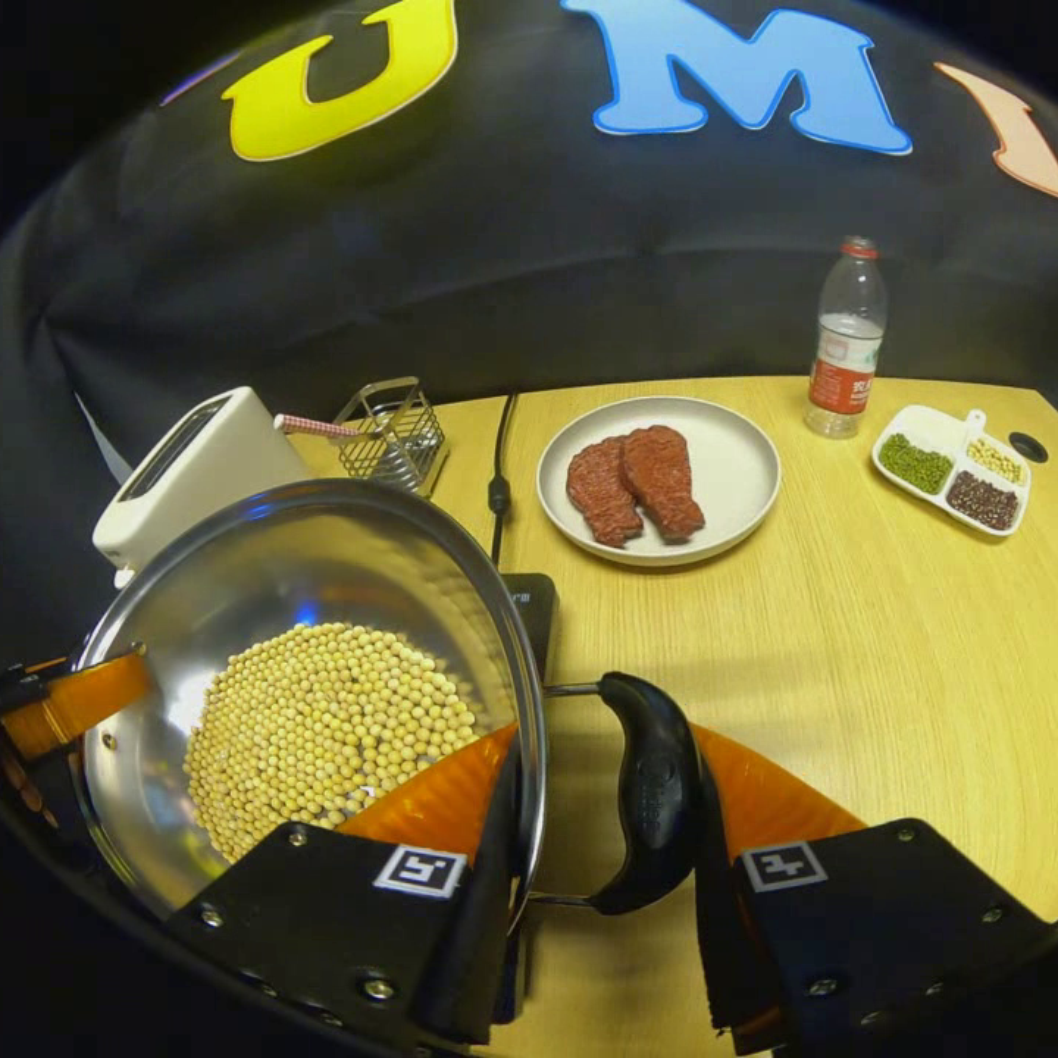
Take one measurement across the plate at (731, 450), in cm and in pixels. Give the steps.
Actual size ≈ 21.0 cm
Opposite edges: (537, 481), (779, 481)
Apparent size = 779 - 537 = 242 px
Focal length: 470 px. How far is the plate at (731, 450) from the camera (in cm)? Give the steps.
Depth = focal length · actual size / apparent size = 470 · 21.0 / 242 = 40.8 cm
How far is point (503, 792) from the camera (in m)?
0.095
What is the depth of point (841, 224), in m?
0.341
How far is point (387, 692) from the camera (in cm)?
19.1
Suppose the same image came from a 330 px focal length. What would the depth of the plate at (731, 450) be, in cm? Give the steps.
Depth = focal length · actual size / apparent size = 330 · 21.0 / 242 = 28.6 cm
